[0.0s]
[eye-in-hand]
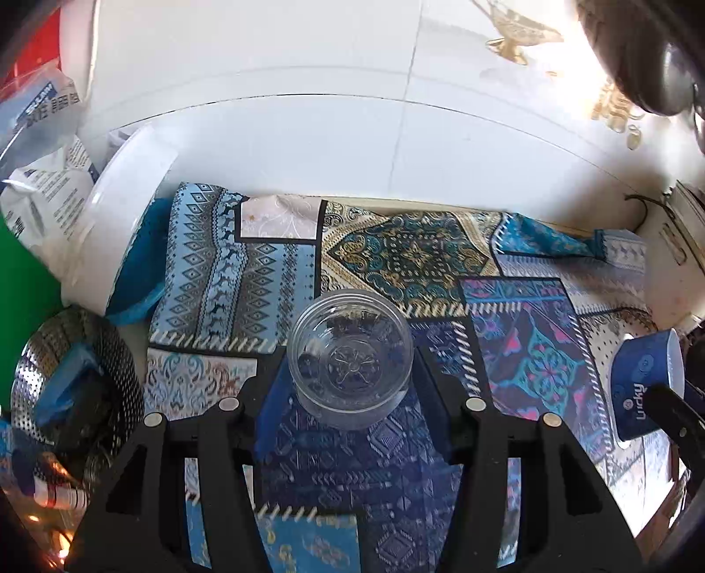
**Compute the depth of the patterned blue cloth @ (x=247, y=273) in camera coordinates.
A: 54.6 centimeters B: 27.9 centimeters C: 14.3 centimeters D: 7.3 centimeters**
B: 27.9 centimeters

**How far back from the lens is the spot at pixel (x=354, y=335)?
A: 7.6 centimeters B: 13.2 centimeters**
B: 13.2 centimeters

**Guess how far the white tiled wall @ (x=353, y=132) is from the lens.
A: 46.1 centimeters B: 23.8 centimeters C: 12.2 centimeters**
B: 23.8 centimeters

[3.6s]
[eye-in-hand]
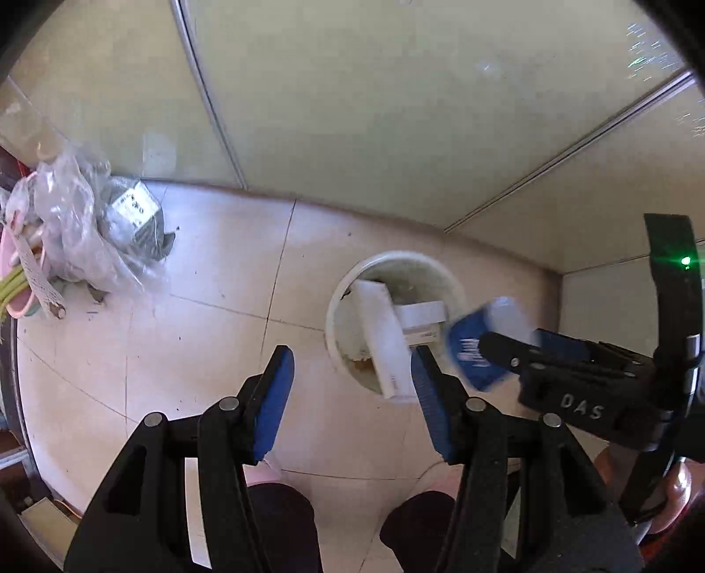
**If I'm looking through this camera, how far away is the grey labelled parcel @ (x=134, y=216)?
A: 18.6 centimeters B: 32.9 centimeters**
B: 32.9 centimeters

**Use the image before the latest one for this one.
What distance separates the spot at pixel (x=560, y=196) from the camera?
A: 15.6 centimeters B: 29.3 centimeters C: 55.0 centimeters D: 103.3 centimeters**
B: 29.3 centimeters

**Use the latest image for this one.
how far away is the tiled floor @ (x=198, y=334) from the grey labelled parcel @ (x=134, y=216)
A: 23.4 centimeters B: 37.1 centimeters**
A: 23.4 centimeters

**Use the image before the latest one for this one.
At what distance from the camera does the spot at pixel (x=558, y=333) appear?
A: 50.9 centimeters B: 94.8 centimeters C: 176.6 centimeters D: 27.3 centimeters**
D: 27.3 centimeters

